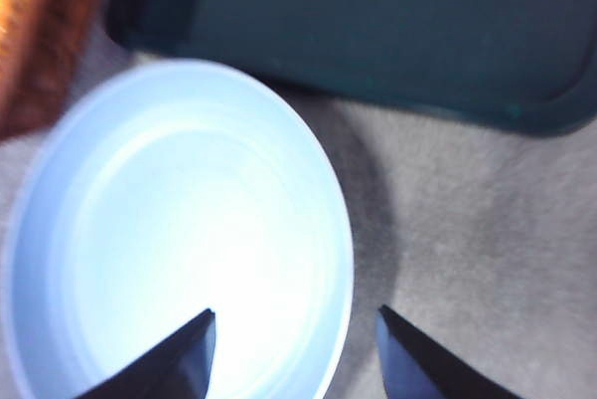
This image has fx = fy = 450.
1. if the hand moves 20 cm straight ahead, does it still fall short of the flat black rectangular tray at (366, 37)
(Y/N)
N
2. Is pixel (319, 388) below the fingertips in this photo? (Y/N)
Y
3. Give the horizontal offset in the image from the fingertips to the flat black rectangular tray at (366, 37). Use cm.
Right by 3.2 cm
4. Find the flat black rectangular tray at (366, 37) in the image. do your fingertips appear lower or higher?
Lower
